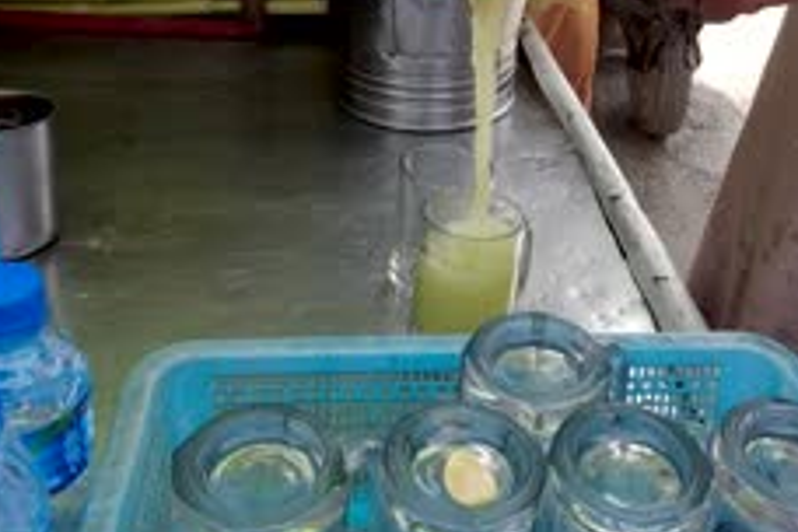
Is the glass cup seen at (411, 204)'s width under 3 centimetres?
Answer:
No
Okay, and how long is the glass cup seen at (411, 204)? Round it.
Answer:
14 centimetres
